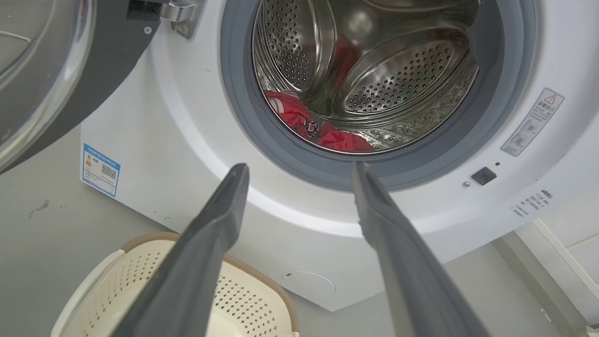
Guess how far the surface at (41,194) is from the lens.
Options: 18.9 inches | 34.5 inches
18.9 inches
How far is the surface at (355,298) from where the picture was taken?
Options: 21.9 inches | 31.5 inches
21.9 inches
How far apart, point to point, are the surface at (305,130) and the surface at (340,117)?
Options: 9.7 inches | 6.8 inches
9.7 inches
